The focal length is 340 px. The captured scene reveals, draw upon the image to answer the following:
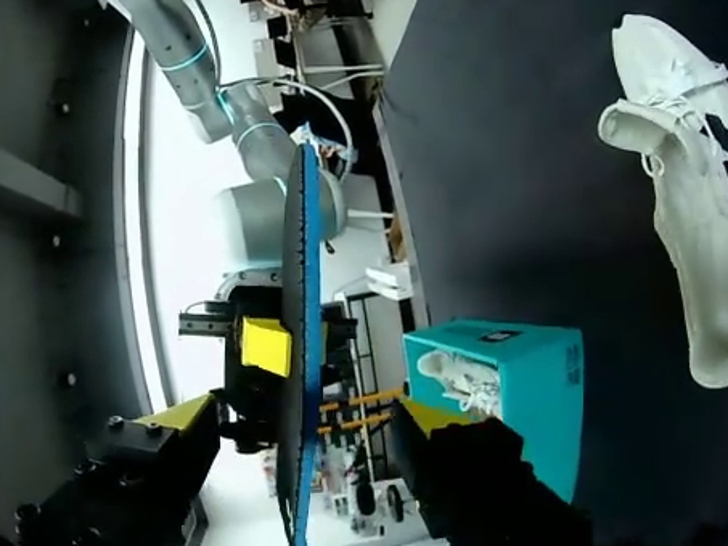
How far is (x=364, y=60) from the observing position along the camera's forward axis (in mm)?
3133

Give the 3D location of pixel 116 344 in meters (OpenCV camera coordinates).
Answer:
(-2.200, 0.668, 2.422)

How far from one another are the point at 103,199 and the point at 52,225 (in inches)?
23.34

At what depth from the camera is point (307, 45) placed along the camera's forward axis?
3.345 m

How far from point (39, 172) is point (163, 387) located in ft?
7.687

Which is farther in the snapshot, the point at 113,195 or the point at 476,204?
the point at 113,195

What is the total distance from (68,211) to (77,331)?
3.802 ft

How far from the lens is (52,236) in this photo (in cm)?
214.9

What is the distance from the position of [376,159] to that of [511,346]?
253.2 cm

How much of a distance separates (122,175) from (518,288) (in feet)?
10.897

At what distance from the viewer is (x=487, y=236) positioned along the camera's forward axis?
0.571 m

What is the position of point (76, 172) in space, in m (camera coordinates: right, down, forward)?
(-2.857, -1.045, 2.407)

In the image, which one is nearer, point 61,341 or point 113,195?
point 61,341

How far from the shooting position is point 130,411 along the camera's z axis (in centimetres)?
240.8

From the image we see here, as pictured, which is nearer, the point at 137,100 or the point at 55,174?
the point at 55,174

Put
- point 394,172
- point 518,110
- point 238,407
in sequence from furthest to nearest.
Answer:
point 394,172, point 518,110, point 238,407

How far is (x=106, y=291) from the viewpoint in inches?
95.94

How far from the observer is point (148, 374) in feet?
8.007

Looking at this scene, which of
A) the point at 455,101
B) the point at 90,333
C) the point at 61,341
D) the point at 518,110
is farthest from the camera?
the point at 90,333

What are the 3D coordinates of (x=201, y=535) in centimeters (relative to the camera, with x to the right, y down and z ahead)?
(-156.8, 283.6, 249.5)

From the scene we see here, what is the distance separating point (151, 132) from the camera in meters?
2.918

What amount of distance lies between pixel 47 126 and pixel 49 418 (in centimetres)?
279.7

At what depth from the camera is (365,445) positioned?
104.67 inches
